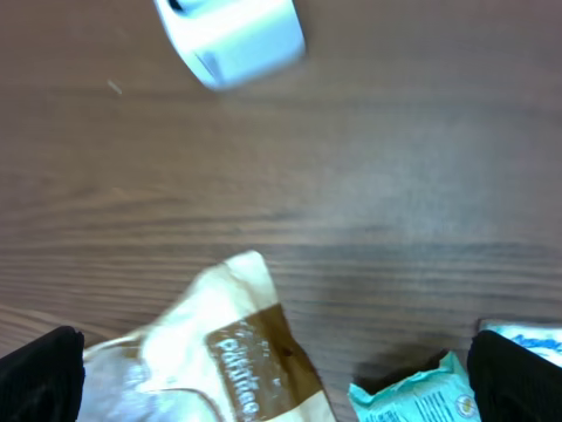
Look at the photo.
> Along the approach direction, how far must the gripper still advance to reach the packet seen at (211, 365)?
0.127 metres
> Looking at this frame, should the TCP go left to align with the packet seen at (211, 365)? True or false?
True
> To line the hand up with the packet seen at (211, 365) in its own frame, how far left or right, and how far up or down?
Left: 0.055 metres; down: 0.141 metres
